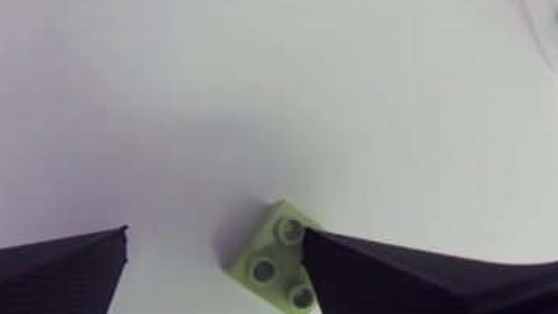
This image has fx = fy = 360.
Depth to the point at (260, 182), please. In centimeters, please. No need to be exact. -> approx. 14 cm
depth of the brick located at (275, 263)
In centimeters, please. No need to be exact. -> approx. 12 cm
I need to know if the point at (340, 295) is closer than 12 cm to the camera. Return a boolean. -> true
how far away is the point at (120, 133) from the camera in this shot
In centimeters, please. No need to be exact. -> approx. 13 cm
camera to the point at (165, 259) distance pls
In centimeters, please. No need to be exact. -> approx. 12 cm
